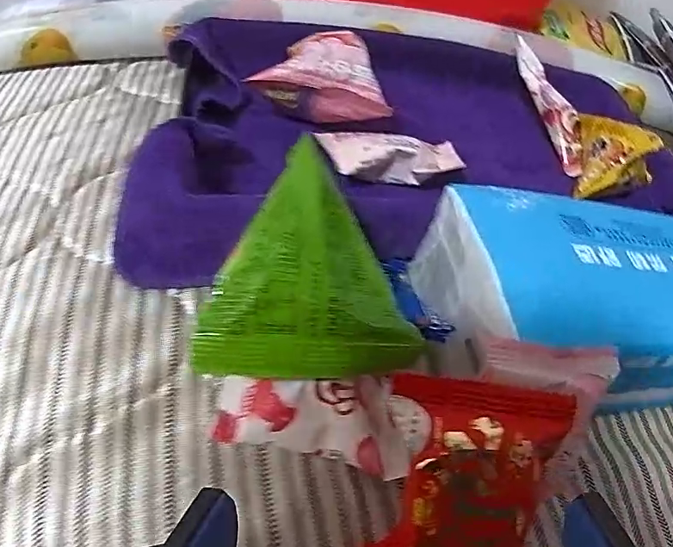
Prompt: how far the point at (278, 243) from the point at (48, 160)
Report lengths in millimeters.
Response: 195

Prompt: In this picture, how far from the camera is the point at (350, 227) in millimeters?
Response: 179

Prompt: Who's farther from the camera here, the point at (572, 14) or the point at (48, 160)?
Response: point at (572, 14)

